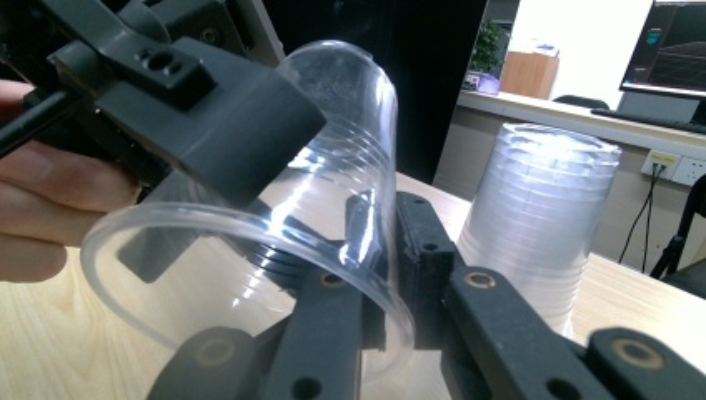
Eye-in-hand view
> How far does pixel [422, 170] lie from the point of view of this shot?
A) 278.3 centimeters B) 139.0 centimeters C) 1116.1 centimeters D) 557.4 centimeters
B
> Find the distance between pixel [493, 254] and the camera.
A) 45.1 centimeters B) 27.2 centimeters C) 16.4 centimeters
C
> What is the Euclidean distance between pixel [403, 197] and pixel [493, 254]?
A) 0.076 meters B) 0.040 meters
A
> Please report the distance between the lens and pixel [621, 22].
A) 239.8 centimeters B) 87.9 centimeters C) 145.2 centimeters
C
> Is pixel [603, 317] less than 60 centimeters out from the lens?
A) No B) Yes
B
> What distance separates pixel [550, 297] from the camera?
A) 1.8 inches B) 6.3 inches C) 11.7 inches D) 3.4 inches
B
